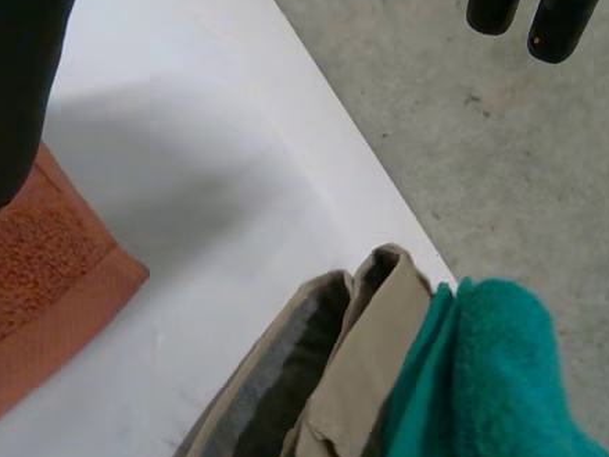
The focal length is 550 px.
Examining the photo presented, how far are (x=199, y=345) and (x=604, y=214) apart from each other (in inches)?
16.74

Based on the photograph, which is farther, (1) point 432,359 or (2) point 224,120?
(2) point 224,120

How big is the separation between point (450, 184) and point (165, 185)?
13.73 inches

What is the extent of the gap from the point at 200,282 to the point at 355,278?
7.7 centimetres

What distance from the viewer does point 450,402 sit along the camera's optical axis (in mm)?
194

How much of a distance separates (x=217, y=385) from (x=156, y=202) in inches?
3.17

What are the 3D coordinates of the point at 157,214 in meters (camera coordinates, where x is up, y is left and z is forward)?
(0.006, 0.062, 0.235)

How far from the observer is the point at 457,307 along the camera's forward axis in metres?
0.251

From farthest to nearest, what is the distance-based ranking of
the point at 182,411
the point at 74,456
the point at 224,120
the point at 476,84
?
1. the point at 476,84
2. the point at 224,120
3. the point at 182,411
4. the point at 74,456

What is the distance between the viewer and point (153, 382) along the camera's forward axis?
196mm

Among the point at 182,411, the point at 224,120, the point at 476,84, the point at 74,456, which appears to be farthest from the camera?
the point at 476,84

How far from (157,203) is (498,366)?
150mm

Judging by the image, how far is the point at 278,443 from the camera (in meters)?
0.204

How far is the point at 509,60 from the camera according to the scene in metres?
0.467

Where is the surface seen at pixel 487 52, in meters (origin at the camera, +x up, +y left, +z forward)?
(0.157, -0.163, 0.470)

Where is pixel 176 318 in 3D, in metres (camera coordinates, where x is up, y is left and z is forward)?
(-0.035, 0.050, 0.218)

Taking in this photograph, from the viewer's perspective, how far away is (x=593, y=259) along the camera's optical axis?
516 mm

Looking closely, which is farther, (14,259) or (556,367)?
(556,367)

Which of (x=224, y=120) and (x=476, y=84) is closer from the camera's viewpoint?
(x=224, y=120)

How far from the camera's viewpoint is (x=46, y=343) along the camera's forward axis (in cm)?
16.9

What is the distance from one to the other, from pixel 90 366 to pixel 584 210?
0.464m

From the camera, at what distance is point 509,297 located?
0.239 metres

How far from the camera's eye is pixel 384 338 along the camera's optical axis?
0.728 ft
